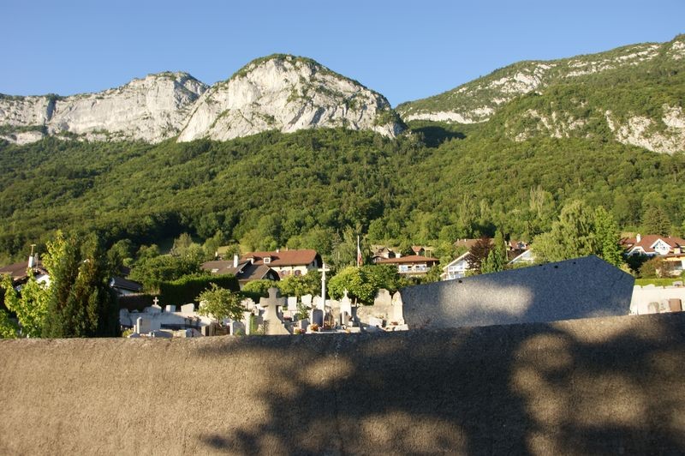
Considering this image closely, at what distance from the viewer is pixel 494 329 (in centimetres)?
357

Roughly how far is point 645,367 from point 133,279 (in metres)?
48.0

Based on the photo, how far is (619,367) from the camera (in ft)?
10.7

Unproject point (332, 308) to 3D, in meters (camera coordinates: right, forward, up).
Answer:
(-0.52, 29.83, -4.20)

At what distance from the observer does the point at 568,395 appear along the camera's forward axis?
3.32 m

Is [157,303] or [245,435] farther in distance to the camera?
[157,303]

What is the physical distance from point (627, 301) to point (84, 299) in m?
9.89

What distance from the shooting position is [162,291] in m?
36.8

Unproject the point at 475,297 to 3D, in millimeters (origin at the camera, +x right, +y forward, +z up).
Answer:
(1457, 6215, -764)

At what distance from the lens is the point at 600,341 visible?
3332mm

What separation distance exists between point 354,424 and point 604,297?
378 cm

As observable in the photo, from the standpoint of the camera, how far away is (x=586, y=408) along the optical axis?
328 cm

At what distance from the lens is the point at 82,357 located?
4.64 metres

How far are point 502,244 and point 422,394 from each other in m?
63.2

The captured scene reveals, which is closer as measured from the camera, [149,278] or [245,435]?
[245,435]

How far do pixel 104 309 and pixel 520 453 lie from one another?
10.3 meters

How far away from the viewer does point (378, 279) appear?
142ft

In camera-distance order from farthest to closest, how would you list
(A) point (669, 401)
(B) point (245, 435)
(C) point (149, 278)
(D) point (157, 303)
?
(C) point (149, 278)
(D) point (157, 303)
(B) point (245, 435)
(A) point (669, 401)

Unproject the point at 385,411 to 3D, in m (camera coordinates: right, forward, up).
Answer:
(0.28, 3.63, -1.17)

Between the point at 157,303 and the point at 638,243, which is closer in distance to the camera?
the point at 157,303

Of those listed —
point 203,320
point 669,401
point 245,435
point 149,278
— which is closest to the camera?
point 669,401

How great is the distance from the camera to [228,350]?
4148 mm

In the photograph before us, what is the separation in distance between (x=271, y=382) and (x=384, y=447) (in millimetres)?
884
